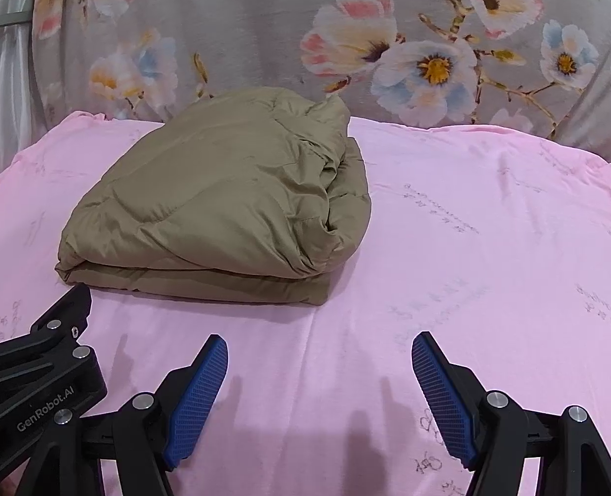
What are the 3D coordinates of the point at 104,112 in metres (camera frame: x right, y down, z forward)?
(-0.522, -0.355, 0.606)

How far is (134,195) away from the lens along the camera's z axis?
0.639 ft

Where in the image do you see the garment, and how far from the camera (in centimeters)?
(225,202), 18.0 centimeters

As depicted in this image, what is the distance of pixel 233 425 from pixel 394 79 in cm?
60.3

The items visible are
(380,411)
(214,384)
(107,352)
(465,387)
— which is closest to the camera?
(465,387)

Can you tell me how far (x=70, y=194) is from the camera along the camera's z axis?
37.0 cm

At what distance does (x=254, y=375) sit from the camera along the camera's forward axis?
0.160 m

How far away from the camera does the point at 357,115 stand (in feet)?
1.910

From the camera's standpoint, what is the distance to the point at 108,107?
596 mm

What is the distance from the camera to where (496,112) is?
0.509m

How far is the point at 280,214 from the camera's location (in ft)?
0.594

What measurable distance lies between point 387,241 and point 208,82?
519mm

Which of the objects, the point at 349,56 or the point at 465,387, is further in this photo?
the point at 349,56

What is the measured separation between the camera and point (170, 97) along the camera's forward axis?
57.6cm

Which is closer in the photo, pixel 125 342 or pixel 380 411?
pixel 380 411

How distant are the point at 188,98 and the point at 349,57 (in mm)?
346

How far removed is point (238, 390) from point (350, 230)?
4.54 inches

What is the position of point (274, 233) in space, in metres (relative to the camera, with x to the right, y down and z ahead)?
(-0.018, -0.008, 0.174)
